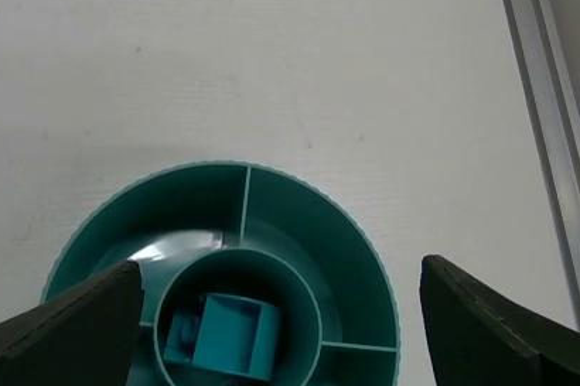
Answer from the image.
What's the left-right separation from the fingertips to the teal bowl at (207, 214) (meters)? Answer: left by 0.044
remaining fingertip advance to the teal bowl (meters)? Leave out the unit. Answer: 0.104
